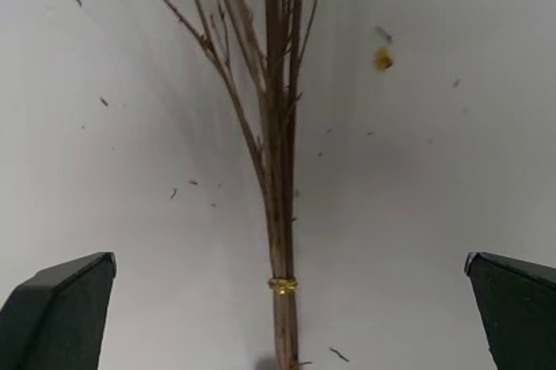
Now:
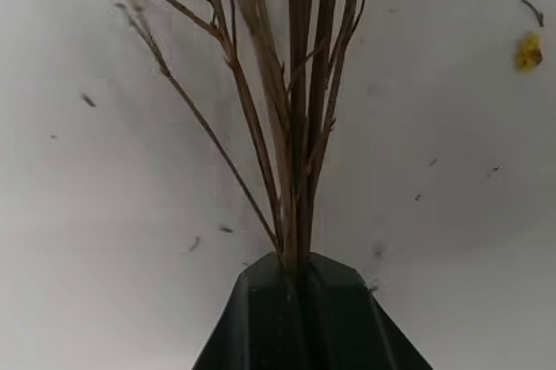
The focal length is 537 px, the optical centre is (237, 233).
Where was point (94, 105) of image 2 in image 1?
[107, 104]
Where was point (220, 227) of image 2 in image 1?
[190, 181]
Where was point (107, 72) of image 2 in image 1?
[115, 84]
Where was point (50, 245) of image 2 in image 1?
[78, 199]
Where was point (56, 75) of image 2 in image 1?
[83, 87]
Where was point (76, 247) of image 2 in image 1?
[95, 199]
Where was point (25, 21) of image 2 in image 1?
[64, 55]
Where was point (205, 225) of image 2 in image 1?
[180, 180]
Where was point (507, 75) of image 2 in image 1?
[371, 74]
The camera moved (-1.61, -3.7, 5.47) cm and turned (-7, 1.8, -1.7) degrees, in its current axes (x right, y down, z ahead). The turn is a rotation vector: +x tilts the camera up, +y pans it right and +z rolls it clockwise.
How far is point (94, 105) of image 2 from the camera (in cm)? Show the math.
In image 1: (107, 104)
Lens distortion: small
Corrected for the turn = (107, 104) rotated by (7, -1.8, 1.7) degrees = (89, 26)
Parallax in y = 26 - 105 = -79 px
Pixels from centre = 26 - 233 = -207 px
Depth = (focal length * move down - pixels from centre * move ahead) / parallax = (537 * (-3.7) - (-207) * 5.47) / (-79) = (-1986.9 - (-1132.29)) / (-79) = -854.61 / (-79) = 10.8 cm
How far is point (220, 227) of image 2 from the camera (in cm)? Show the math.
In image 1: (190, 181)
Lens distortion: small
Corrected for the turn = (190, 181) rotated by (7, -1.8, 1.7) degrees = (174, 112)
Parallax in y = 112 - 227 = -115 px
Pixels from centre = 112 - 233 = -121 px
Depth = (focal length * move down - pixels from centre * move ahead) / parallax = (537 * (-3.7) - (-121) * 5.47) / (-115) = (-1986.9 - (-661.87)) / (-115) = -1325.03 / (-115) = 11.5 cm
